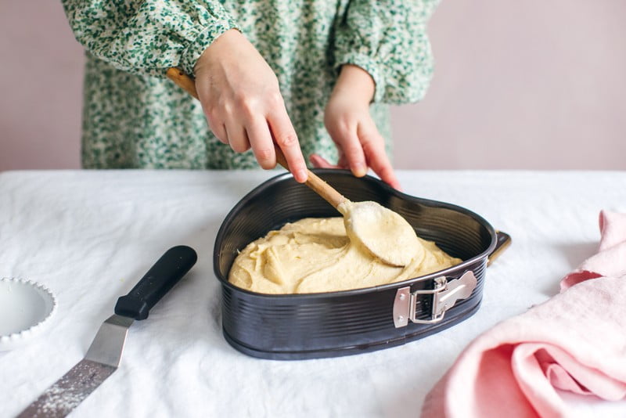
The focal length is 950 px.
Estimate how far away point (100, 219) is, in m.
0.965
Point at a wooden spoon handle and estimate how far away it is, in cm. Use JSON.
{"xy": [279, 154], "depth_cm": 86.5}
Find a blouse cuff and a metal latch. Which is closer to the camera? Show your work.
Blouse cuff: pixel (204, 42), depth ~ 87.5 cm
Metal latch: pixel (439, 299), depth ~ 76.4 cm
Compare the depths: 76.4 < 87.5
Answer: metal latch
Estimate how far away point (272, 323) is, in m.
0.742
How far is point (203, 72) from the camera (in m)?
0.873
